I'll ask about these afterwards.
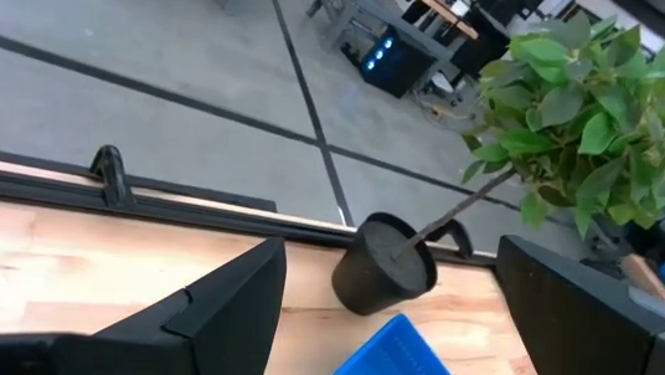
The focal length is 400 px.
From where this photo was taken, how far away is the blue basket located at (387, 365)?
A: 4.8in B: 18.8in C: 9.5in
B
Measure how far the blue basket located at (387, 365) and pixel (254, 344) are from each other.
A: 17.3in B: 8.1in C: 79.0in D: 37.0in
A
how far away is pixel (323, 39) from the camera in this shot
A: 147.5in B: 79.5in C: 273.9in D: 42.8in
A
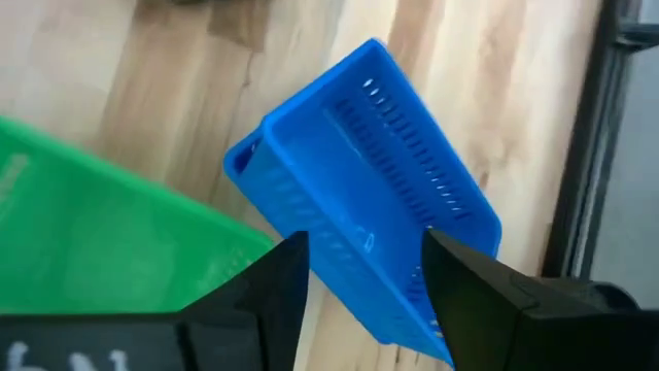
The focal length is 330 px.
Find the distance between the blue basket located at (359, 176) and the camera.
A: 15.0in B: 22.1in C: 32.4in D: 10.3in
D
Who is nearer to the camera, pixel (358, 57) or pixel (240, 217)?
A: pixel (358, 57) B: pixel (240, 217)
A
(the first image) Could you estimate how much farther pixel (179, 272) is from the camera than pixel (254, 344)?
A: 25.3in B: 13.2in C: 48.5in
B
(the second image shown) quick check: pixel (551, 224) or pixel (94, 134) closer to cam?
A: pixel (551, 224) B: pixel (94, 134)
B
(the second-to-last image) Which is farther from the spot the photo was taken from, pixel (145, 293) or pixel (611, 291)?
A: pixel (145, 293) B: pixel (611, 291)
A
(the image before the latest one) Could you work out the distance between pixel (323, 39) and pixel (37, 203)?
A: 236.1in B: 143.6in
B
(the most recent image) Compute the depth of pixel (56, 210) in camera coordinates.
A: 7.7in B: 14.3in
A
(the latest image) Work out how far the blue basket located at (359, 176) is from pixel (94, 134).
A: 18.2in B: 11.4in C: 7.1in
C
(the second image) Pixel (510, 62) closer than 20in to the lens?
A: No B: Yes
B
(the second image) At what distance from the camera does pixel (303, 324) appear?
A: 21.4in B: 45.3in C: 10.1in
C
